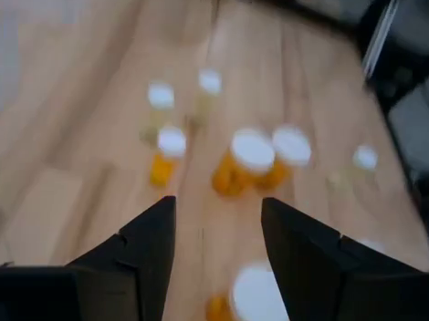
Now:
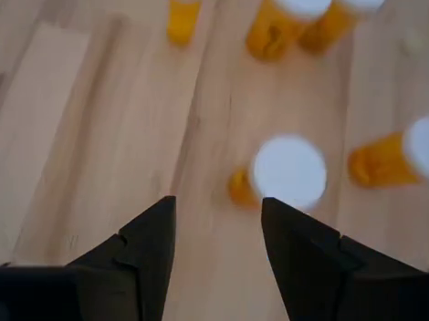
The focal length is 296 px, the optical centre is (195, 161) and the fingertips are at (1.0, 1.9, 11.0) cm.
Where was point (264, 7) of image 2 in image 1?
[225, 158]
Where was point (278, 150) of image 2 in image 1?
[252, 279]
